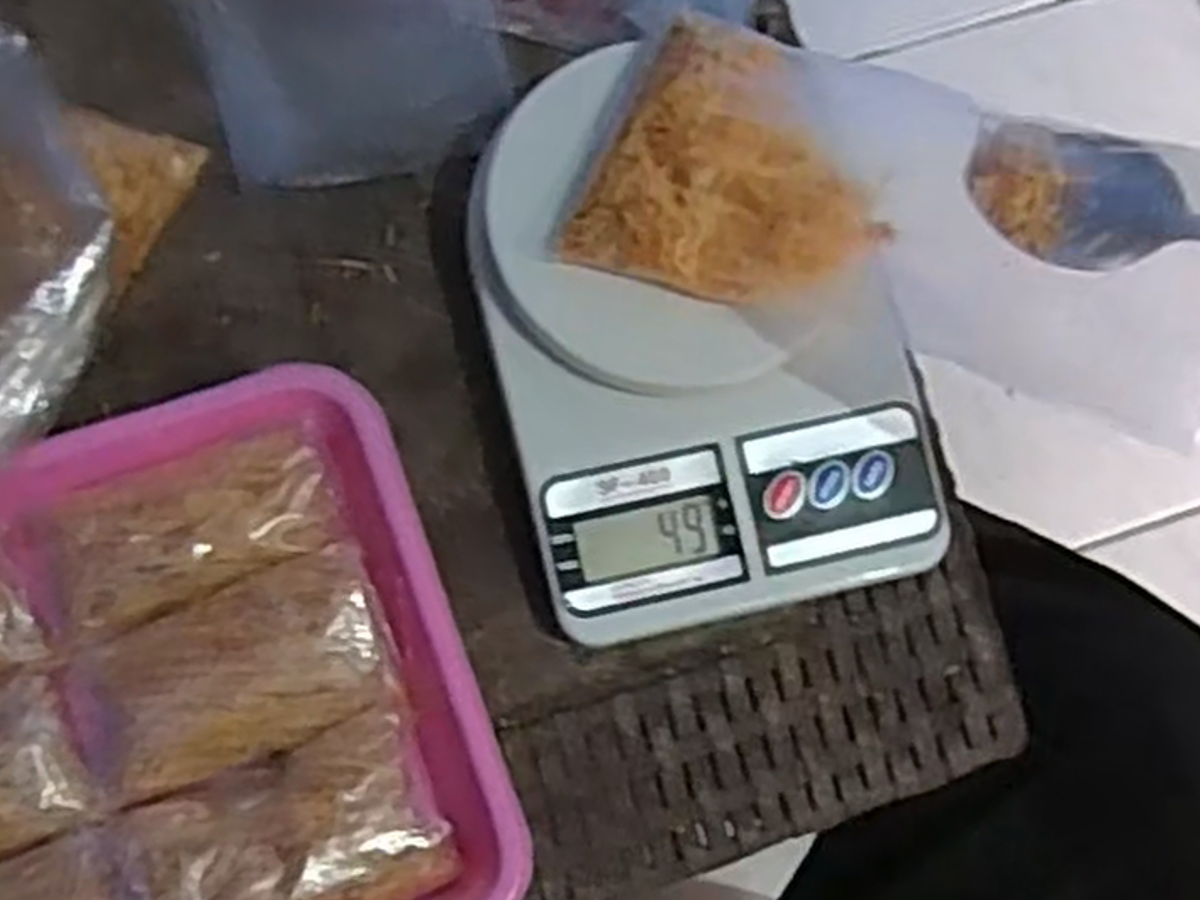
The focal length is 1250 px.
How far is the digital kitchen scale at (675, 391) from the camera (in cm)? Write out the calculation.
Edges: (624, 44), (765, 614)
True size: about 18.8 cm
Size in the image = sqrt((765 - 624)^2 + (614 - 44)^2) = 587 px
Distance from the camera = focal length * true size / size in the image = 1250 * 18.8 / 587 = 40.0 cm
